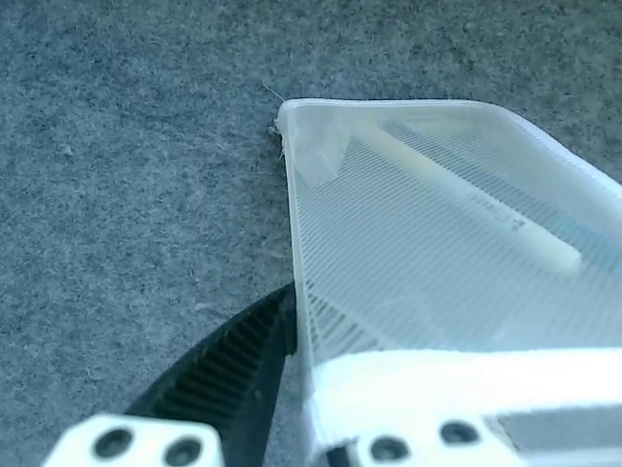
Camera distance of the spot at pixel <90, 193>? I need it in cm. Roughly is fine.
Roughly 26 centimeters from the viewpoint.
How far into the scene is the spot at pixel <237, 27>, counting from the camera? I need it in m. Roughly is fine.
That's 0.26 meters.
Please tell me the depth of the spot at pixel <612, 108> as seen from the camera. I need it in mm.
The camera is 267 millimeters from the spot at pixel <612, 108>.
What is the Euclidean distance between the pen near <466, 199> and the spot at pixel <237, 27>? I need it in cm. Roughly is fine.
It comes to 17 centimeters.
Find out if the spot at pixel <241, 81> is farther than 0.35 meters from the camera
No.
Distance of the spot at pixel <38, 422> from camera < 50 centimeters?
Yes.
